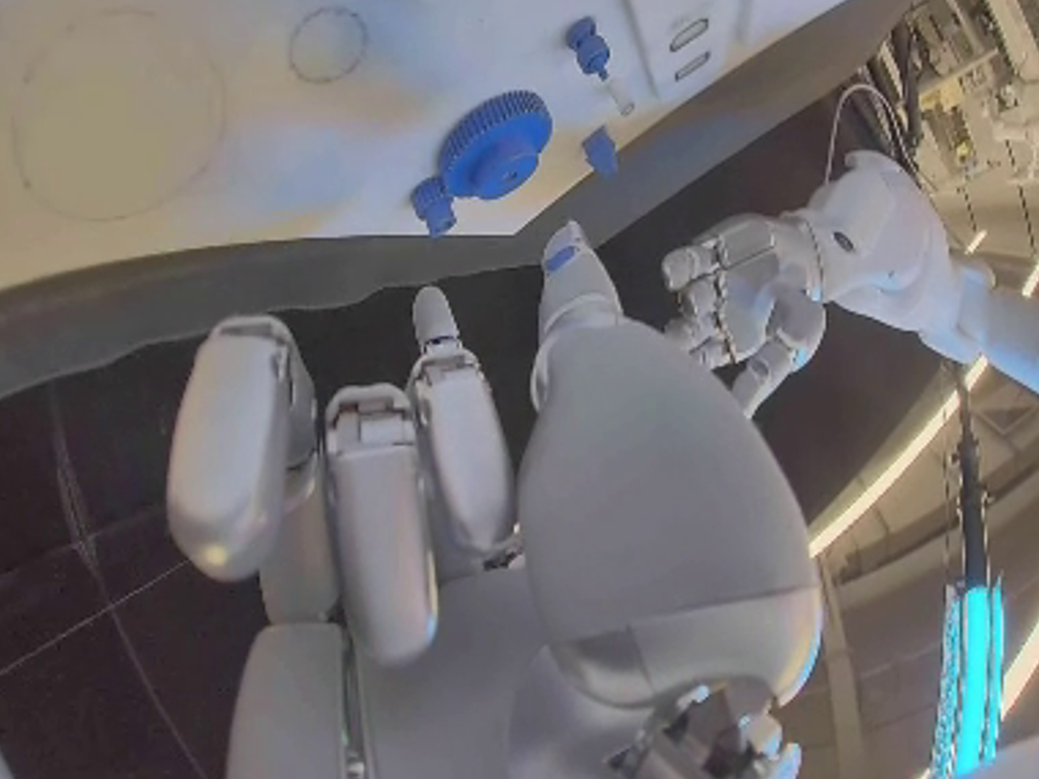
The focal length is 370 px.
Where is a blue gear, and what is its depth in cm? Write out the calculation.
Location: (490, 148)
Edge pixels: (450, 193), (541, 102)
Size in pixels = sqrt((541 - 450)^2 + (193 - 102)^2) = 129 px
True size ≈ 5.6 cm
Depth = focal length * true size / size in pixels = 370 * 5.6 / 129 = 16.1 cm
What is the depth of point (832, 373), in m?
0.988
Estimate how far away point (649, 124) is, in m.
0.267
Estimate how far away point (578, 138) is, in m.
0.230
